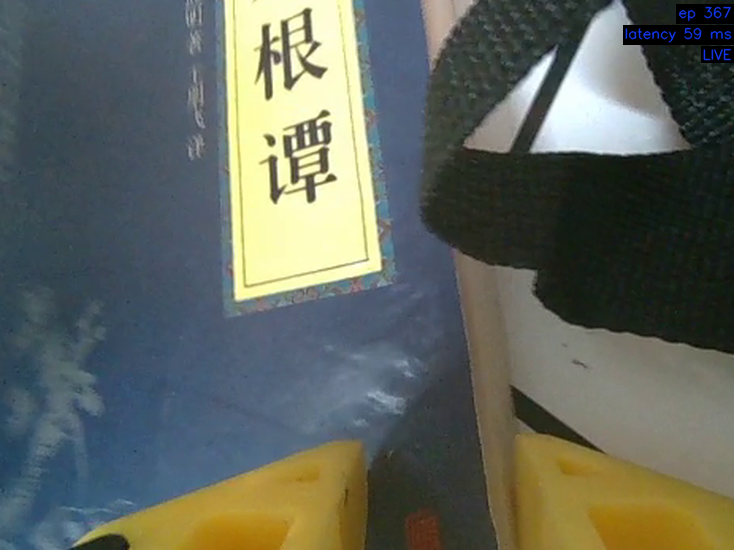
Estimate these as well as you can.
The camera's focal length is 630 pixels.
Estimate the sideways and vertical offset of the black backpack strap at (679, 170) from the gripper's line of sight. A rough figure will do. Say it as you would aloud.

Three centimetres right / five centimetres up

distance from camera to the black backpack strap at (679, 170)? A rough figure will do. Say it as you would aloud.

Eight centimetres

